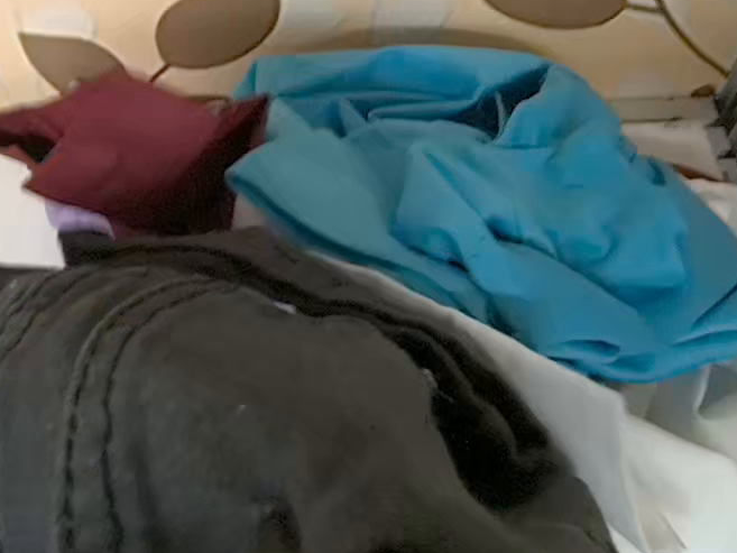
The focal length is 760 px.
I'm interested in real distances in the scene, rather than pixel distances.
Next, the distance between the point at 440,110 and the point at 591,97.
98 mm
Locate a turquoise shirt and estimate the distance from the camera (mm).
501,193, 441 mm
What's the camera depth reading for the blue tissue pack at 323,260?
I can't see the blue tissue pack here.
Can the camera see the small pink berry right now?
no
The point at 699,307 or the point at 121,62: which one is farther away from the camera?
the point at 121,62
